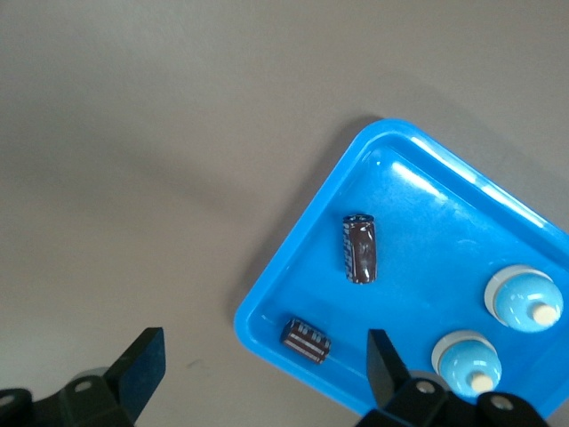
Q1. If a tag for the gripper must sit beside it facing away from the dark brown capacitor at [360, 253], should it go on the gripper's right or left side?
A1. Left.

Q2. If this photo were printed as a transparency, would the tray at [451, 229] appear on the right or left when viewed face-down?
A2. Left.

